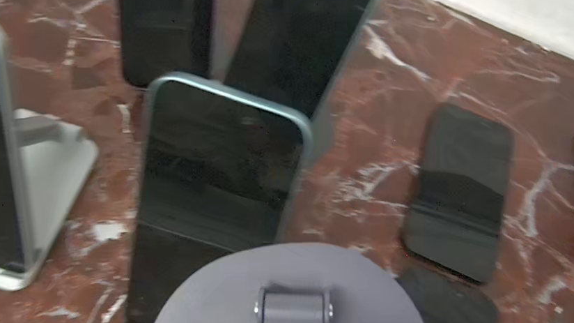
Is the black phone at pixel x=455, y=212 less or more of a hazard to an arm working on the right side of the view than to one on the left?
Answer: More
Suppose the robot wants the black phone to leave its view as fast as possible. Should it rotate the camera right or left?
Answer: Left
